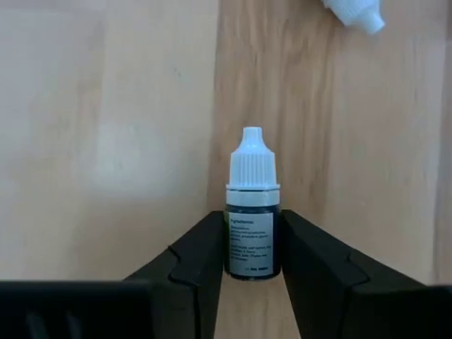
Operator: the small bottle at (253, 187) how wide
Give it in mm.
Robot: 16 millimetres
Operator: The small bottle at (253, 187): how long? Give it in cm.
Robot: 5 centimetres
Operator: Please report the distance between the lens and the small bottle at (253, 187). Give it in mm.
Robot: 93 millimetres
